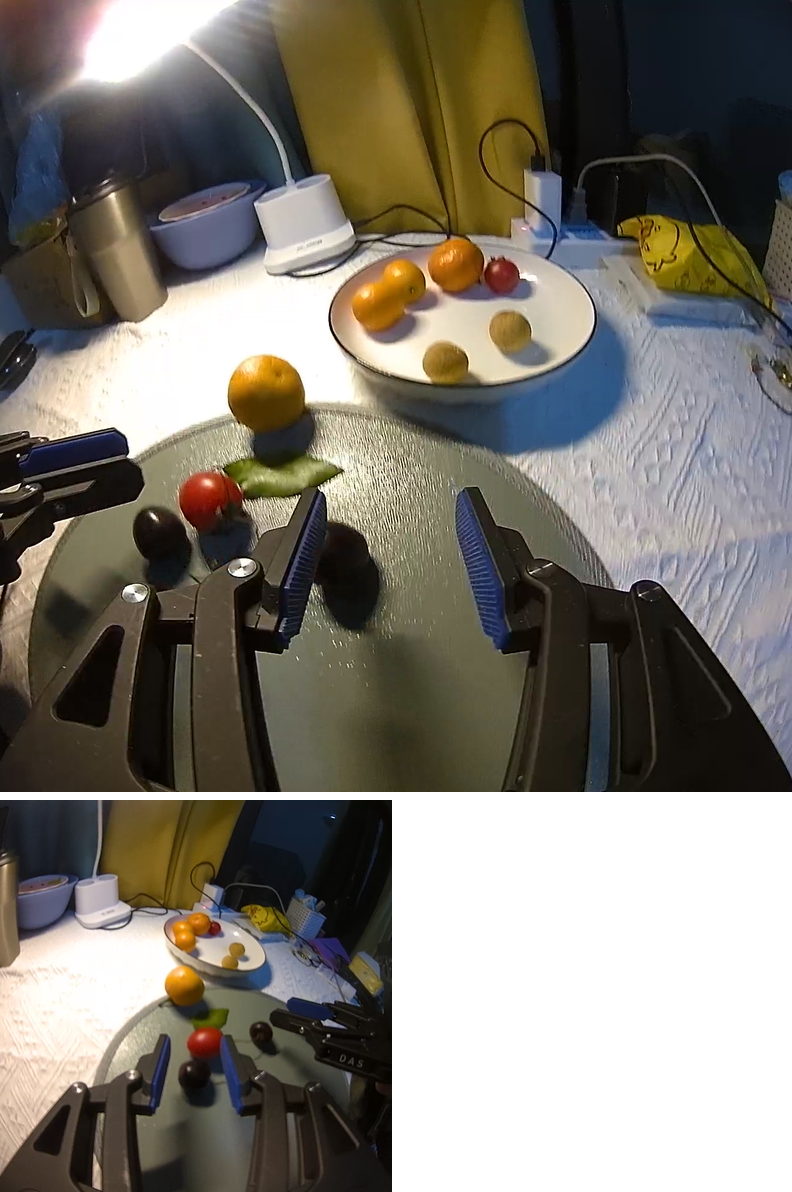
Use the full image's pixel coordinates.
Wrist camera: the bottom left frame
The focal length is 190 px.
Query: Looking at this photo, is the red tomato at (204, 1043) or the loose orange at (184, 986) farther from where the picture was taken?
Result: The loose orange.
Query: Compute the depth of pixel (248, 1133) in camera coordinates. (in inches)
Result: 4.9 inches.
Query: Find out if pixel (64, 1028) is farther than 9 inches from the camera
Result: No.
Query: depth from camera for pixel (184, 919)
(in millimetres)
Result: 328 millimetres.
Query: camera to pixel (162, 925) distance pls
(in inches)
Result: 13.6 inches.
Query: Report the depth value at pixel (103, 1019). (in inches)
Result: 6.7 inches.
